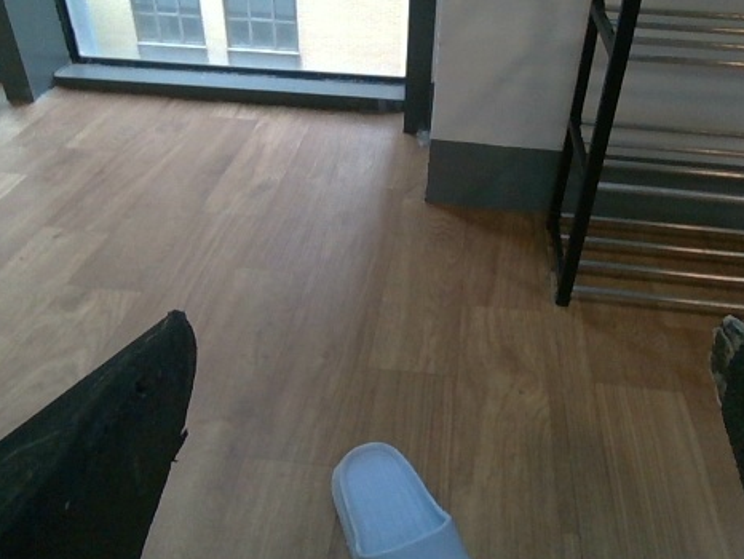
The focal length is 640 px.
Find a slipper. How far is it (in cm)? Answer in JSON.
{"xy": [399, 534], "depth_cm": 56.9}
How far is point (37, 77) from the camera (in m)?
1.448
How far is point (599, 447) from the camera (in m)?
0.672
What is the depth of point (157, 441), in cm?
8.6
